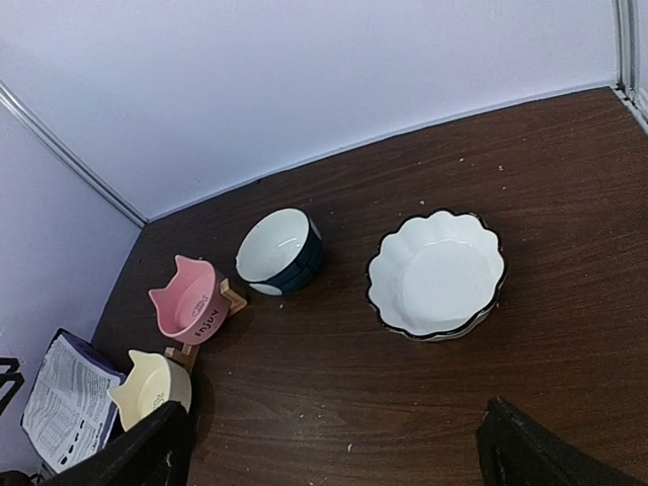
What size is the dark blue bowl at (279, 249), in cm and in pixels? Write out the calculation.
Physical span ≈ 11.0 cm
Opposite edges: (253, 288), (309, 218)
Span in pixels = √((309 - 253)² + (288 - 218)²) = 90 px
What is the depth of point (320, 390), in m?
0.340
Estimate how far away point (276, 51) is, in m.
0.477
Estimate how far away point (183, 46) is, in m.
0.482
